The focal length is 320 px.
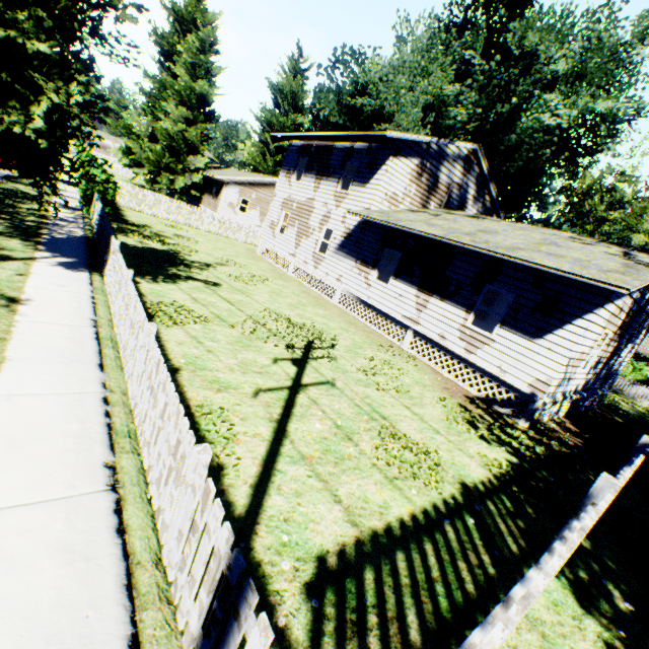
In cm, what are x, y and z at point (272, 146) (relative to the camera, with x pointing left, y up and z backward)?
(632, 2154, -3928)

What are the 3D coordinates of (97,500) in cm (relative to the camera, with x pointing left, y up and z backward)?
(226, -176, -324)

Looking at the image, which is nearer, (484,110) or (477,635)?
(477,635)

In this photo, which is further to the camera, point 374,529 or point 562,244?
point 562,244

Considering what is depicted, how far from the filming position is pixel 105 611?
249 cm

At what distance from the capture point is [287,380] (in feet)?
23.9

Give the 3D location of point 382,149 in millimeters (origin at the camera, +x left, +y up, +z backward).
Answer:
(-2789, 8368, -15523)

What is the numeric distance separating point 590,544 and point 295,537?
18.1 feet

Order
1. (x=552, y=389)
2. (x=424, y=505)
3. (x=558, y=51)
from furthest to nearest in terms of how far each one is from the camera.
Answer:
(x=558, y=51), (x=552, y=389), (x=424, y=505)

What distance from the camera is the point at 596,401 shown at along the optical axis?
52.6 feet

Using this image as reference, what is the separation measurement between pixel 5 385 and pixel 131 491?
2.38 metres

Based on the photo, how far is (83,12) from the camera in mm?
5895

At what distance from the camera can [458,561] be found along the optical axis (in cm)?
428

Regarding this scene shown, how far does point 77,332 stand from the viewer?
5.90m

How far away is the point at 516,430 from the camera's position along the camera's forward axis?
9.48 metres

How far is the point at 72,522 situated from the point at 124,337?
3.39 meters

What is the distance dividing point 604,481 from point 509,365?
737 centimetres

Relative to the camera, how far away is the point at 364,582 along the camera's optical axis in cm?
354

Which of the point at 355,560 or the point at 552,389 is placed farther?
the point at 552,389

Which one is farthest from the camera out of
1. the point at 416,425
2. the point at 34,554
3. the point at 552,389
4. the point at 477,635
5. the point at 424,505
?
the point at 552,389

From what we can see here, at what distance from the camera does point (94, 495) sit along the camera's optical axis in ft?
10.8

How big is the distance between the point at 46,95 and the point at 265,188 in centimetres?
3204

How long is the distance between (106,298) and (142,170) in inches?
1700
